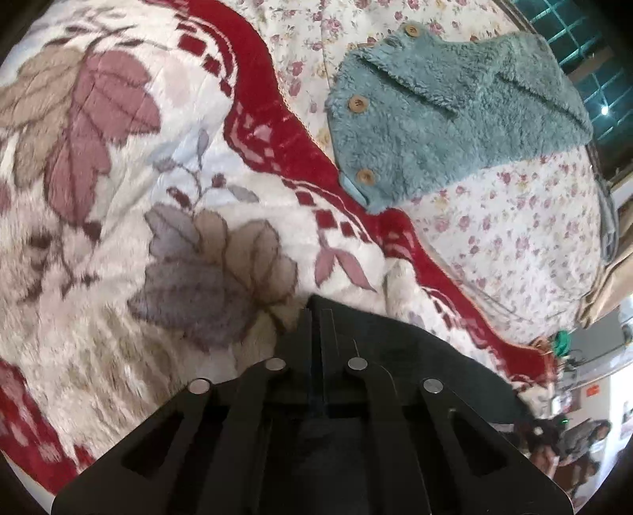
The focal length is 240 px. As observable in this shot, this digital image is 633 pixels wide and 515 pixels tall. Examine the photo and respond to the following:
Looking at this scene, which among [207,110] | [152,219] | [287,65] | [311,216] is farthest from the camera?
[287,65]

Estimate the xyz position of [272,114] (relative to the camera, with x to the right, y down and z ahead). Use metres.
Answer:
(-0.054, -0.191, 0.278)

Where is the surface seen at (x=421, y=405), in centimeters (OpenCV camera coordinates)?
(3.6, 4.9, 6.5)

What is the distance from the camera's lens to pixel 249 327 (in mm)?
154

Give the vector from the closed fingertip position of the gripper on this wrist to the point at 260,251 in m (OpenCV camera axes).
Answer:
(-0.042, -0.041, 0.061)

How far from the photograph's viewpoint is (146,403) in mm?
96

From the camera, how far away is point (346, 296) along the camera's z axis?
218mm

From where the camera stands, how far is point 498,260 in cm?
41.6

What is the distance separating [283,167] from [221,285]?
0.179m

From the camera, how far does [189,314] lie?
137 millimetres

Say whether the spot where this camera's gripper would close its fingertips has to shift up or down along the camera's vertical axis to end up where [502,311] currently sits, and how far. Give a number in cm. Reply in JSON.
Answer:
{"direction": "down", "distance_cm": 9.8}

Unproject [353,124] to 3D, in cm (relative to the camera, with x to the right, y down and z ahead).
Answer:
(5.9, -19.7, 31.5)

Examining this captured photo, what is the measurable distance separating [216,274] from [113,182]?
0.342 feet

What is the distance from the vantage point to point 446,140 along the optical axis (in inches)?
12.08

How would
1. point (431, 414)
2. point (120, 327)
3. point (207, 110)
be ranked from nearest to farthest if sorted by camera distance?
point (431, 414)
point (120, 327)
point (207, 110)

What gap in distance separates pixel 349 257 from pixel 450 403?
0.194 m

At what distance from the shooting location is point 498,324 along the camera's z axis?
0.506 metres

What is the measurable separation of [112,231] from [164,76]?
130mm

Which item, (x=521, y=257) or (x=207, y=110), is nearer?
(x=207, y=110)

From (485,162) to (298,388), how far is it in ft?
1.474

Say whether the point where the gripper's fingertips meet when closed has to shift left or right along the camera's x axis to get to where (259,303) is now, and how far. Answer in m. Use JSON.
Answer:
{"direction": "left", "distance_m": 0.038}

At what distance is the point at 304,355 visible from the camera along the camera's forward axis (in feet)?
0.296

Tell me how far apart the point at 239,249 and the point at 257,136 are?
0.163 metres

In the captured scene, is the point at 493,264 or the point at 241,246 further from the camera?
the point at 493,264

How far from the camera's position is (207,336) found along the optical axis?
136mm

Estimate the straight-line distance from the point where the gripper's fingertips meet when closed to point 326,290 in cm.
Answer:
8.1

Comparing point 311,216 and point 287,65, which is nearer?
point 311,216
